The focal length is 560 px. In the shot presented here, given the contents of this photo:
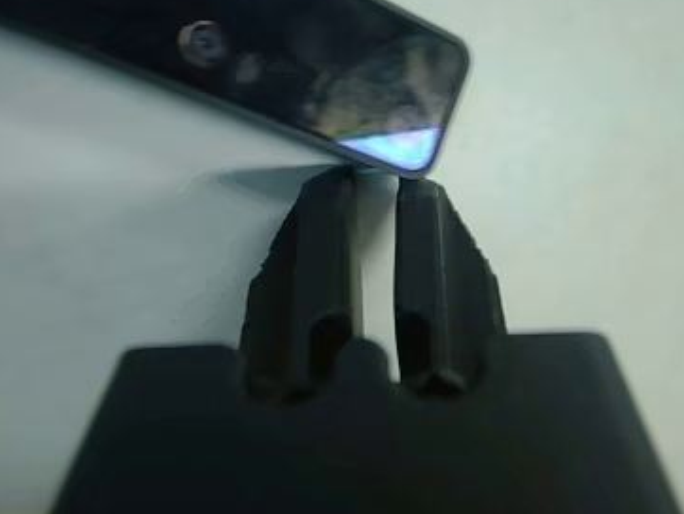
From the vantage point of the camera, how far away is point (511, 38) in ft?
0.35

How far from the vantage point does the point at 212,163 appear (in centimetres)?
10.1

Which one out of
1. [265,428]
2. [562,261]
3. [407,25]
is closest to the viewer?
[265,428]

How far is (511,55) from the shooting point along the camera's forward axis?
109mm

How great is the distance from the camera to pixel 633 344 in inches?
5.27

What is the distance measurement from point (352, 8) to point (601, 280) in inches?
3.24

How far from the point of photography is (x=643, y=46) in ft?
0.38

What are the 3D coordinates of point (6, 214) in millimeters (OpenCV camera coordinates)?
(-54, -7, 93)

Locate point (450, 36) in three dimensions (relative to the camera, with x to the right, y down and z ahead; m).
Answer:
(0.021, -0.042, 0.104)

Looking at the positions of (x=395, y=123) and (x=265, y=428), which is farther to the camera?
(x=395, y=123)

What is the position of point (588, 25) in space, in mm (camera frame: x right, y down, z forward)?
(51, -48, 111)

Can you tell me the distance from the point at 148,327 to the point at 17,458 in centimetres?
3.0

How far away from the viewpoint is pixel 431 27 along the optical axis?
10.2 cm

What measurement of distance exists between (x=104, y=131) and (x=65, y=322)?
3.3cm

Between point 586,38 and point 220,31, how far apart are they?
0.07 meters

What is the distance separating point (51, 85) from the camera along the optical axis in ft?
0.30

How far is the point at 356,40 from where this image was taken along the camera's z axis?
9.9 centimetres

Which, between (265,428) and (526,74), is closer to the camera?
(265,428)

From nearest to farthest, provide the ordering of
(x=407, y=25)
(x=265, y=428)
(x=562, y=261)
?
1. (x=265, y=428)
2. (x=407, y=25)
3. (x=562, y=261)

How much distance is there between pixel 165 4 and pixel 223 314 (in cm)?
5.5

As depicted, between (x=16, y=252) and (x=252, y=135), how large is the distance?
0.04m

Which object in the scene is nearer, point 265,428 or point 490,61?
point 265,428

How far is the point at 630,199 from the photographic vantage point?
12.4 centimetres
